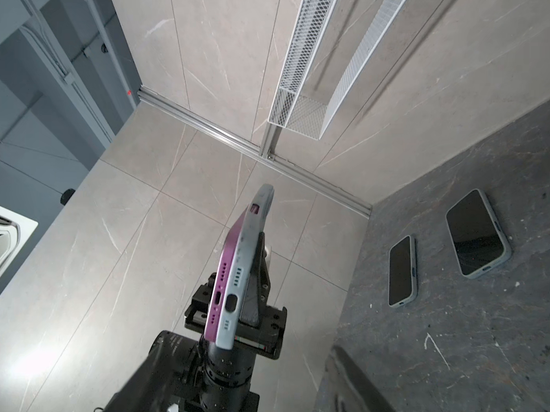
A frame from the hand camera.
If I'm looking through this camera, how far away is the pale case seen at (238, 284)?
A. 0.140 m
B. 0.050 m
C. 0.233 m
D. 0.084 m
A. 0.140 m
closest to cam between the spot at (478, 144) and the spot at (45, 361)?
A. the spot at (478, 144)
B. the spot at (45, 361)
A. the spot at (478, 144)
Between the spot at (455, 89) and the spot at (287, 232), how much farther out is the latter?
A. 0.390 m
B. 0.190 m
A. 0.390 m
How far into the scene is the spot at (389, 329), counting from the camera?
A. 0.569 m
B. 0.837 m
A. 0.569 m
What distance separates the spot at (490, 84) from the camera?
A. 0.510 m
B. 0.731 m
A. 0.510 m
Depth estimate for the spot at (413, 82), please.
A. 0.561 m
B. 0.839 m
A. 0.561 m
